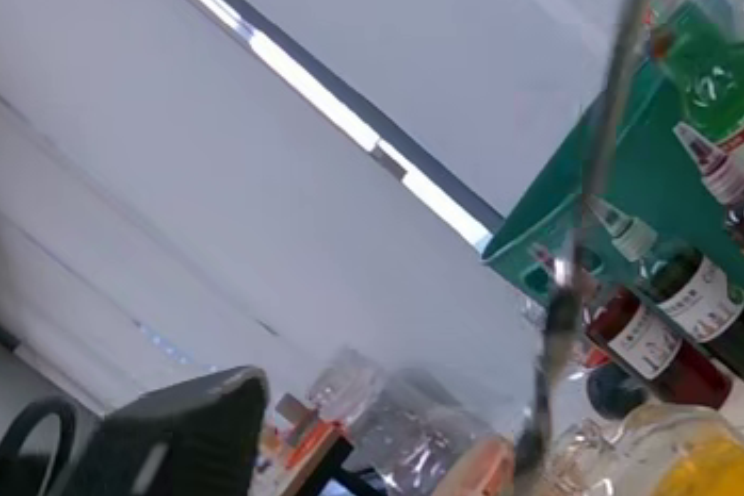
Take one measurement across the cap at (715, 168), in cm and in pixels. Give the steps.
Physical size ~ 4.6 cm
Edges: (676, 129), (741, 194)
Apparent size = sqrt((741 - 676)**2 + (194 - 129)**2) = 92 px
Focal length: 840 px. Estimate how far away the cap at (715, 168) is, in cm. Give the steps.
Depth = focal length * physical size / apparent size = 840 * 4.6 / 92 = 42.0 cm
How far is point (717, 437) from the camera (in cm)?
33.3
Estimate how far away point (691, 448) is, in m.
0.333
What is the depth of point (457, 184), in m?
1.435
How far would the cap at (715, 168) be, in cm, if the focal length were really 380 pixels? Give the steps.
Depth = focal length * physical size / apparent size = 380 * 4.6 / 92 = 19.0 cm
